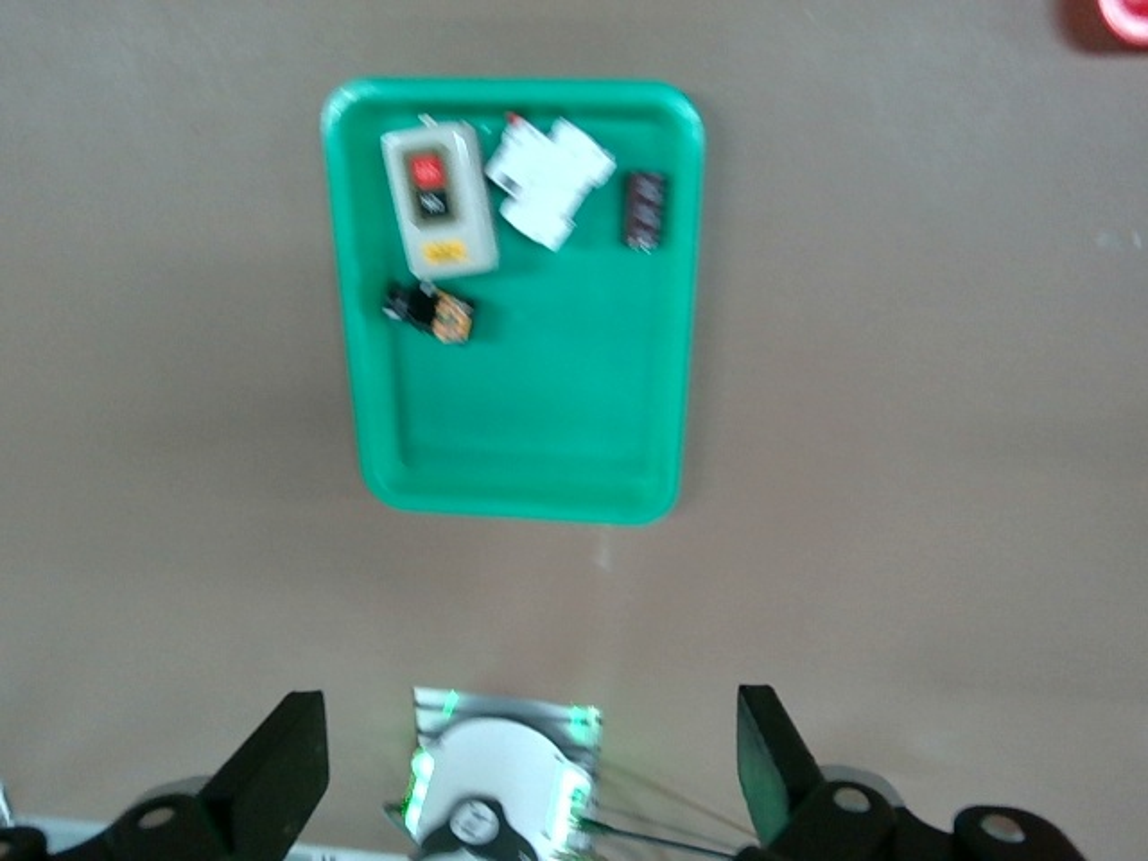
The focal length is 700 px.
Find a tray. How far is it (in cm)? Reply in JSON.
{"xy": [551, 417], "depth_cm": 57.6}
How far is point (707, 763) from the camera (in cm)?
71.2
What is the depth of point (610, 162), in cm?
46.5
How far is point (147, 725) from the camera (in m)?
0.773
